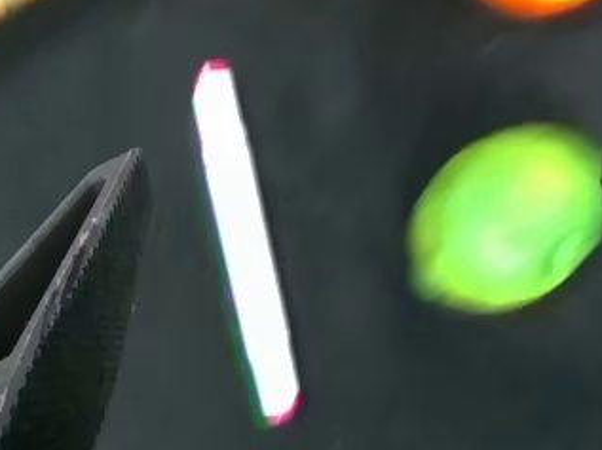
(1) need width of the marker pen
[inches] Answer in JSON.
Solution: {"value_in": 1}
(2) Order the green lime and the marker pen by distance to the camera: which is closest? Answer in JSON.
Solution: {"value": "green lime"}
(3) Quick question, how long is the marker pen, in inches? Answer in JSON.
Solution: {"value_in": 7}
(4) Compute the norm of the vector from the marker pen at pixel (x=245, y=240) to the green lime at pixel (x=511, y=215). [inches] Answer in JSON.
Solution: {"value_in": 5}
